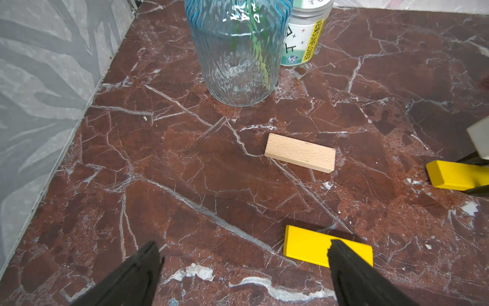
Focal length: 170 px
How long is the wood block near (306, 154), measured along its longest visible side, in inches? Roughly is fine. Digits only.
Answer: 4
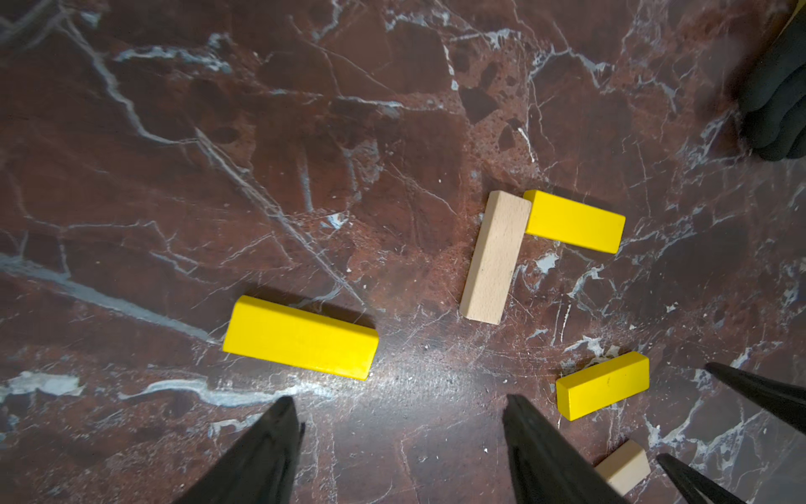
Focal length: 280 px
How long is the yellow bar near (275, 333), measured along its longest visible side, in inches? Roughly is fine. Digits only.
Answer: 4
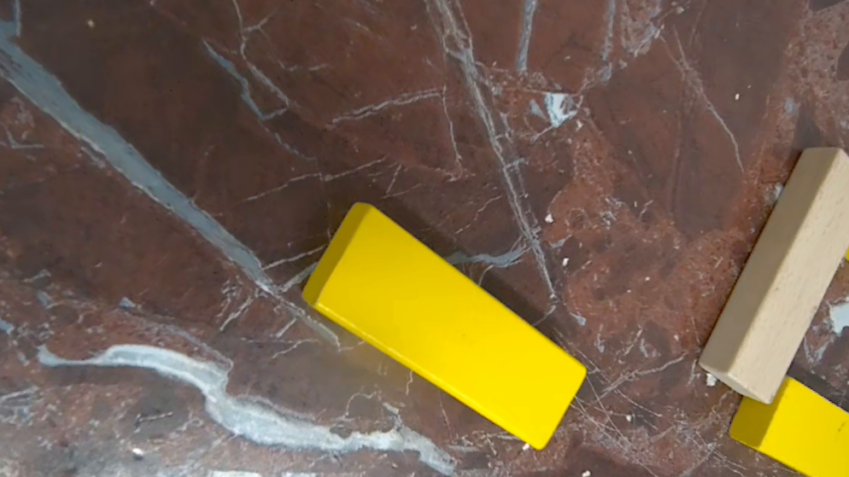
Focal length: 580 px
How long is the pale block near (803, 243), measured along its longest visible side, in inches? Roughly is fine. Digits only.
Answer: 4
